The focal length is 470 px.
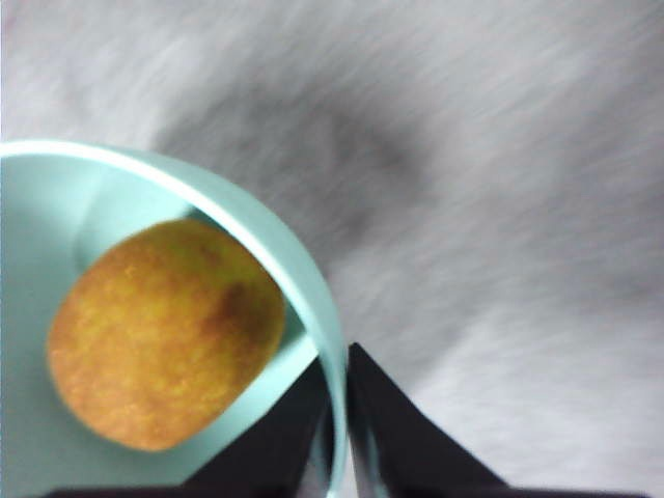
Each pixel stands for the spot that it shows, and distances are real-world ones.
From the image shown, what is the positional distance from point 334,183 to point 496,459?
0.339 ft

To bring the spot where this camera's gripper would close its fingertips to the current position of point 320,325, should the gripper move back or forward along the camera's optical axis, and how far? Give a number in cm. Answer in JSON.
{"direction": "back", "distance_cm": 2.8}

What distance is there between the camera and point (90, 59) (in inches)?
6.16

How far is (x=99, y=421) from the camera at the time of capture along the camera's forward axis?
4.55 inches

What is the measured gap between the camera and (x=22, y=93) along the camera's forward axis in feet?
0.55

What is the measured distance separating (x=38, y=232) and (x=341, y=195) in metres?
0.09

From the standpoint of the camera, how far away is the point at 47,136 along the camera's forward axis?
0.17 meters

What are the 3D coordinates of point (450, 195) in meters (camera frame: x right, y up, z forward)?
(0.032, 0.015, 0.135)

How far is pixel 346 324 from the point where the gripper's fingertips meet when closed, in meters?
0.03

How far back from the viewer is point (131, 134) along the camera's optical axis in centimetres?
15.9

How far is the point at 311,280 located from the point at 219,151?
6.6 cm

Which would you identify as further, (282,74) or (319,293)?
(282,74)

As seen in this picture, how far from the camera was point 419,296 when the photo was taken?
14.6 cm

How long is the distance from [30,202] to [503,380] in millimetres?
146

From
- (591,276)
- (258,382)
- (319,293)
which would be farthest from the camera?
(258,382)

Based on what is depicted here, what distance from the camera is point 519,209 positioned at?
13.1 cm

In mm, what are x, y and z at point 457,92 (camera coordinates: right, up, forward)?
(32, 42, 128)

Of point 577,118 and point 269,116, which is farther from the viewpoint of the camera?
point 269,116

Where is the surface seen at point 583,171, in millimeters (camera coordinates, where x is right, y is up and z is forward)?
(64, 20, 124)

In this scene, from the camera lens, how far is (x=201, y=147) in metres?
0.15

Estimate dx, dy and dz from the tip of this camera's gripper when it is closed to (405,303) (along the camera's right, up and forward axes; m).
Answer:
(0.019, 0.012, 0.024)

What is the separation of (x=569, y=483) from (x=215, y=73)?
0.558 feet

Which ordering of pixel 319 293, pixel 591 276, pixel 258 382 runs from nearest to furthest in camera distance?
1. pixel 319 293
2. pixel 591 276
3. pixel 258 382

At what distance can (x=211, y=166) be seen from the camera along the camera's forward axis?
15.4cm

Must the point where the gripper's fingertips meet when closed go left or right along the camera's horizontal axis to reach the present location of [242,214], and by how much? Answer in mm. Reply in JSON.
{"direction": "left", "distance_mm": 21}

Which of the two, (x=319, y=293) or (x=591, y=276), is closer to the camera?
(x=319, y=293)

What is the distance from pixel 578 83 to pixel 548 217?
3.5 cm
